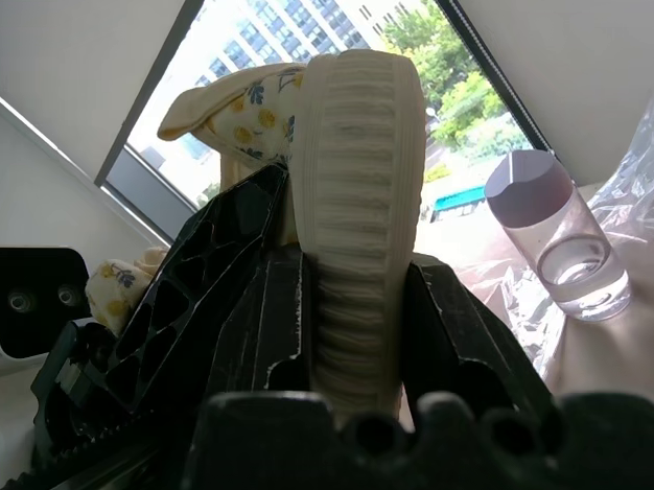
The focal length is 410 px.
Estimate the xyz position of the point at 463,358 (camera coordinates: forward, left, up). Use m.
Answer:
(0.063, -0.021, -0.017)

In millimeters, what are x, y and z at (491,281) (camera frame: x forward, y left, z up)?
(471, -187, -42)

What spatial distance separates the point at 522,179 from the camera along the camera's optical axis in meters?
0.31

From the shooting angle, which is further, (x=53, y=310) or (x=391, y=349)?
(x=53, y=310)

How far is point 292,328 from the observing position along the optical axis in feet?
0.22

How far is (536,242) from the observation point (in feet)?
1.10

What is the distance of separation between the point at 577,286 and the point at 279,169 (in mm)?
338

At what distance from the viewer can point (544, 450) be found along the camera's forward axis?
0.06 metres

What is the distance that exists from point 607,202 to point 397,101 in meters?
0.41

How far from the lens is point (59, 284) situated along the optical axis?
15.4 cm

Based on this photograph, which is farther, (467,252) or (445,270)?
(467,252)

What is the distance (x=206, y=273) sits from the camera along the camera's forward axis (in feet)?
0.34

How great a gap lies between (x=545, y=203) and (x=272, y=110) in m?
0.28

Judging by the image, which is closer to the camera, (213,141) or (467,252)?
(213,141)

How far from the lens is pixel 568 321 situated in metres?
0.37

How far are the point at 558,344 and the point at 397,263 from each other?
0.35 meters

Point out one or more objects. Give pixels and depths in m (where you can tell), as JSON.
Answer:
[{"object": "clear bottle", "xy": [560, 237]}, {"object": "cream-white rubbery clog shoe", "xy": [357, 200], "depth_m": 0.078}]

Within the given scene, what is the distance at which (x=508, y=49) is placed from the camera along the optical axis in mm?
717
